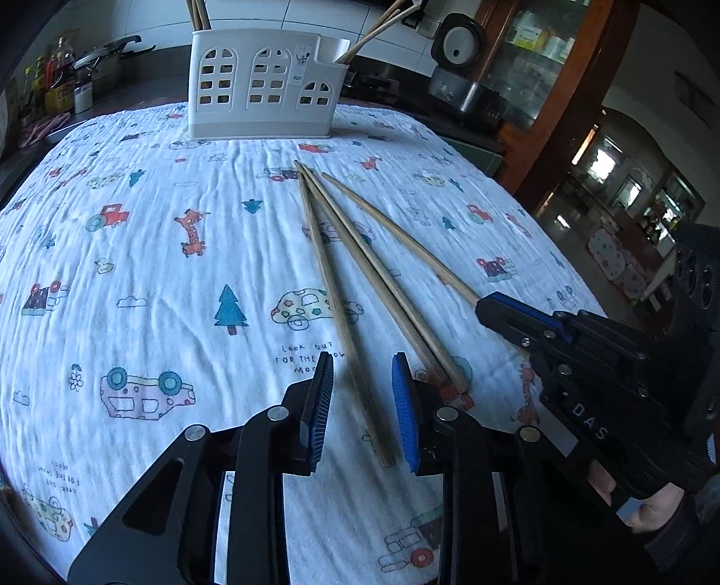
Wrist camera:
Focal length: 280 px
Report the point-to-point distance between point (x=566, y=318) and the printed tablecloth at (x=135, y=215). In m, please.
about 0.313 metres
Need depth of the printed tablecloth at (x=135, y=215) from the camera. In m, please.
about 0.157 metres
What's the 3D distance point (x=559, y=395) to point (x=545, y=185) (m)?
about 1.272 metres
